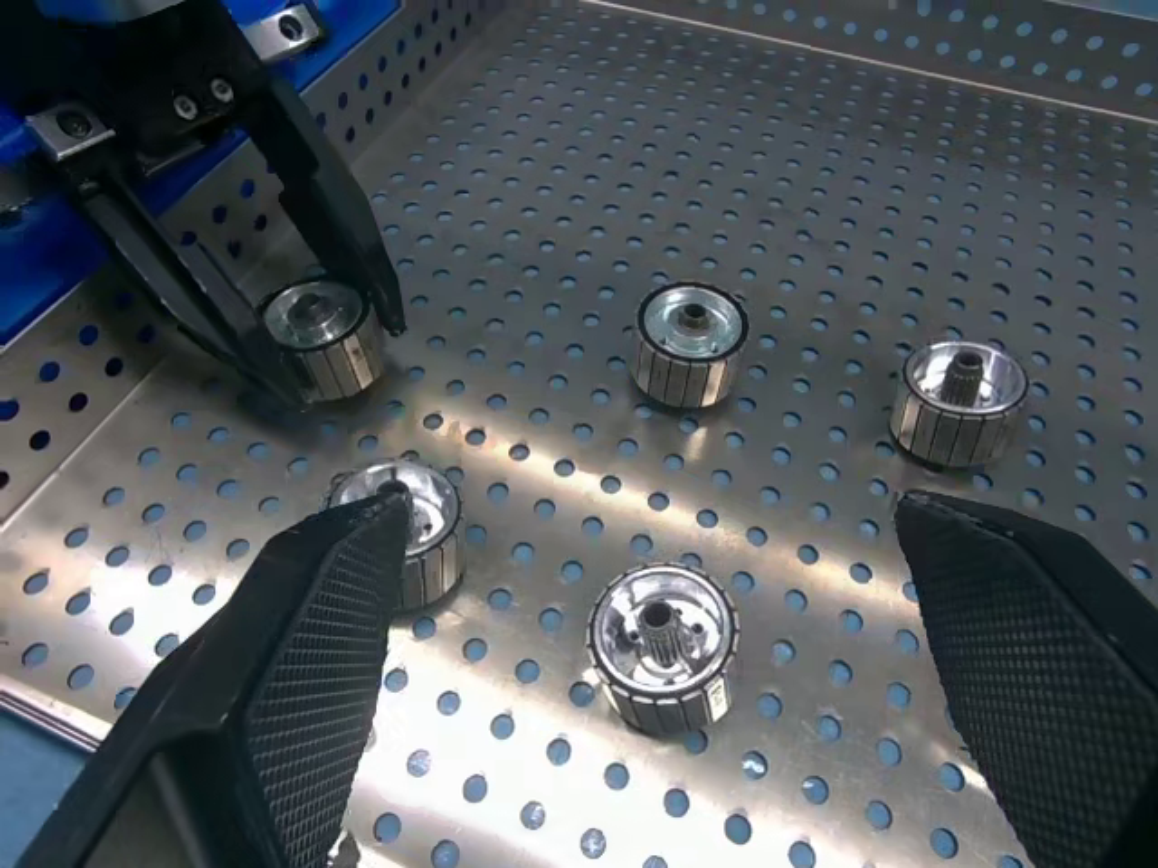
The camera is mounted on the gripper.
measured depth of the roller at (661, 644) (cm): 18.0
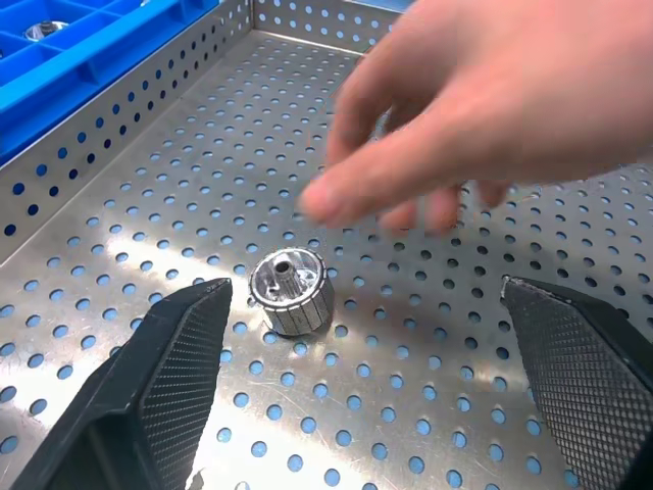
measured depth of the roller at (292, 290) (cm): 18.4
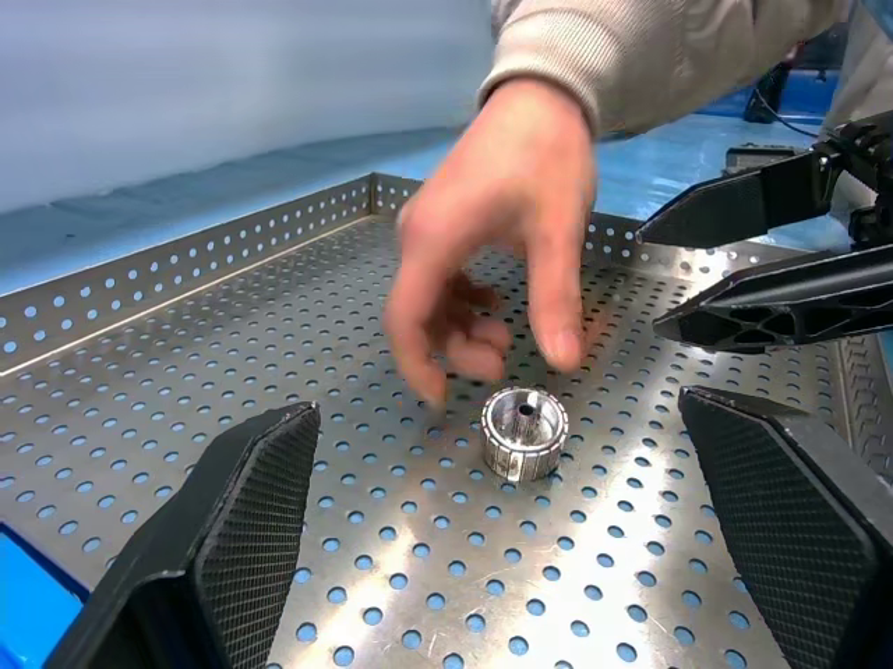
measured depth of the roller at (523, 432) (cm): 23.9
